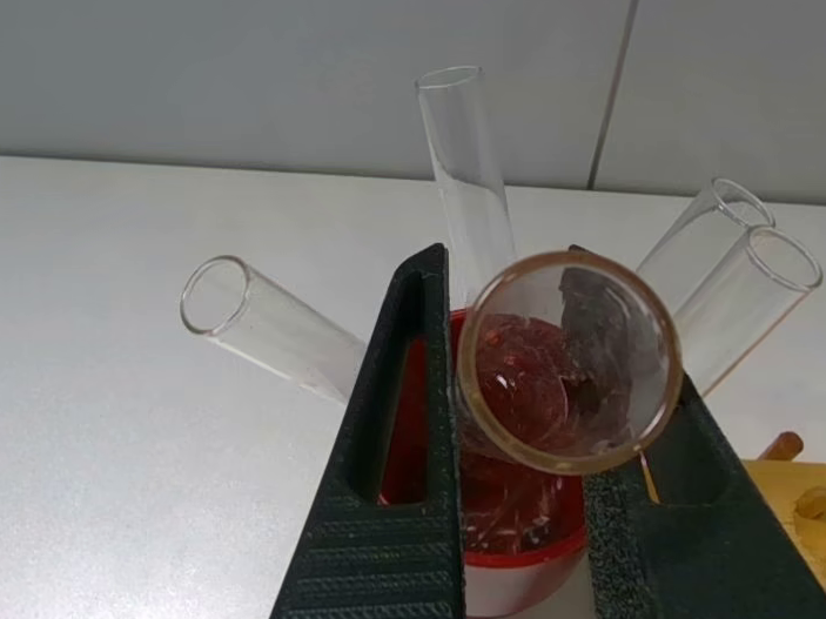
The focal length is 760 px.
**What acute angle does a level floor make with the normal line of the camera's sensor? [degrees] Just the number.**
55

